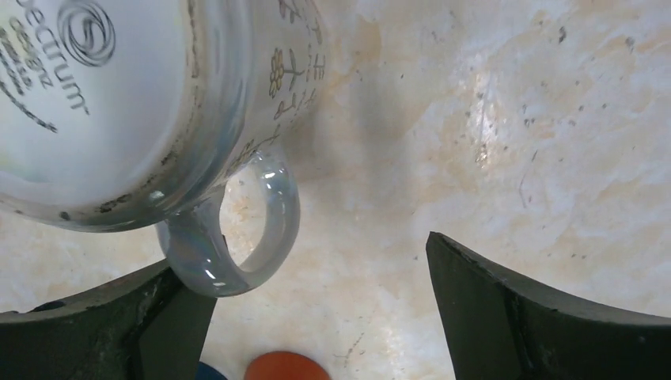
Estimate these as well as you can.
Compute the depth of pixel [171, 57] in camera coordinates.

~57 mm.

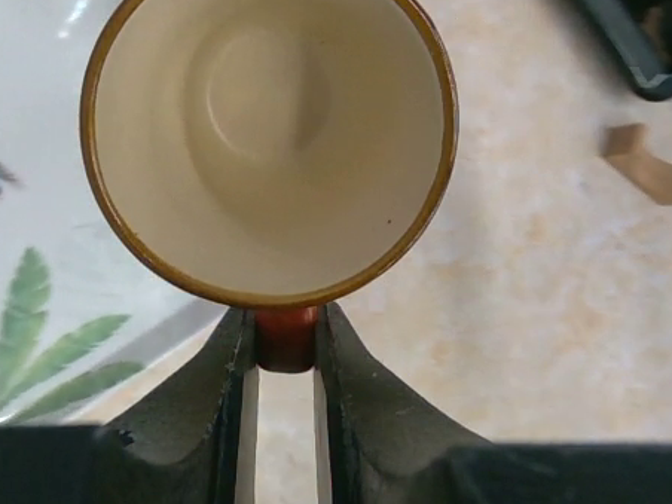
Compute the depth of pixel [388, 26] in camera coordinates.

~111 mm.

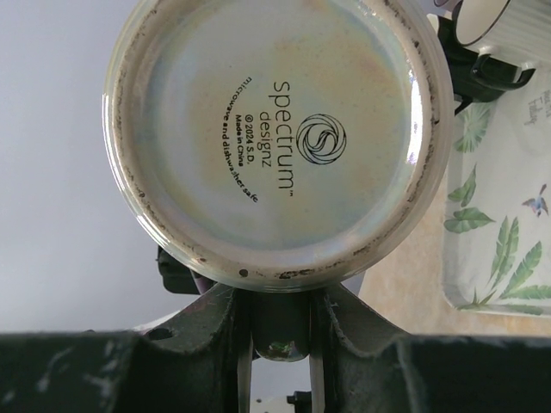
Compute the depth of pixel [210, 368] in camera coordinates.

~61 mm.

